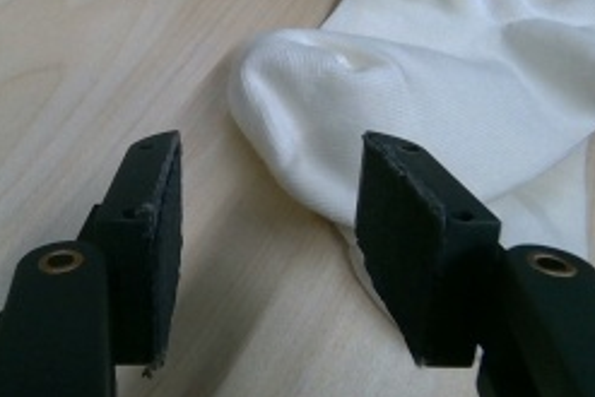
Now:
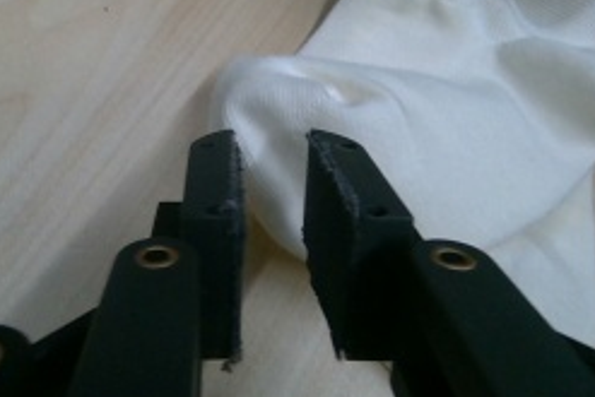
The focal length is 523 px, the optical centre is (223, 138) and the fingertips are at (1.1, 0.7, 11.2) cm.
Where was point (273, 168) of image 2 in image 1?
[286, 129]
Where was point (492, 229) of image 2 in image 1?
[483, 188]
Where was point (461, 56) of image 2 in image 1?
[467, 37]
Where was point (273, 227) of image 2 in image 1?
[288, 185]
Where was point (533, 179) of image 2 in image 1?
[528, 145]
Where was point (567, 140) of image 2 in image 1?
[565, 112]
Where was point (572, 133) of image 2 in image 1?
[570, 105]
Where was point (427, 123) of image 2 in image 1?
[428, 90]
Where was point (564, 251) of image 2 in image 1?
[556, 216]
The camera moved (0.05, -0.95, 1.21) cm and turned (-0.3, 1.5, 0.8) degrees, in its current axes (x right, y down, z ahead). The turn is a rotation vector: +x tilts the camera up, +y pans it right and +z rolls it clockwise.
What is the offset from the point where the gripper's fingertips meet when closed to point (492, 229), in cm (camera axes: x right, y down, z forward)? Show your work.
In image 1: (483, 188)
Lens distortion: small
With the camera's turn undone = (483, 188) rotated by (0.3, -1.5, -0.8) degrees = (467, 181)
Shift in y = 181 - 229 = -48 px
Pixels from centre = 181 - 138 = 43 px
Depth = (focal length × move down - pixels from centre × move ahead) / shift = (523 × (-0.95) - 43 × 1.21) / (-48) = (-496.85 - 52.03) / (-48) = -548.88 / (-48) = 11.4 cm
Right of the camera = (x - centre x) × depth / focal length = (492 - 223) × 11.4 / 523 = 5.9 cm
Down from the camera = (y - centre y) × depth / focal length = (229 - 138) × 11.4 / 523 = 2.0 cm
From the fingertips = (right, down, depth) - fingertips = (5.9, 2.0, 11.4) - (1.1, 0.7, 11.2) = (4.8, 1.3, 0.2) cm
Is that point where the fingertips would close? maybe
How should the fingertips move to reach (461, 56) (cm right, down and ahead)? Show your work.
In image 1: (467, 37)
Lens distortion: small
With the camera's turn undone = (467, 37) rotated by (0.3, -1.5, -0.8) degrees = (449, 32)
Shift in y = 32 - 56 = -24 px
Pixels from centre = 32 - 138 = -106 px
Depth = (focal length × move down - pixels from centre × move ahead) / shift = (523 × (-0.95) - (-106) × 1.21) / (-24) = (-496.85 - (-128.26)) / (-24) = -368.59 / (-24) = 15.4 cm
Right of the camera = (x - centre x) × depth / focal length = (461 - 223) × 15.4 / 523 = 7.0 cm
Down from the camera = (y - centre y) × depth / focal length = (56 - 138) × 15.4 / 523 = -2.4 cm
From the fingertips = (right, down, depth) - fingertips = (7.0, -2.4, 15.4) - (1.1, 0.7, 11.2) = (5.9, -3.1, 4.2) cm
Is that point where the fingertips would close? no
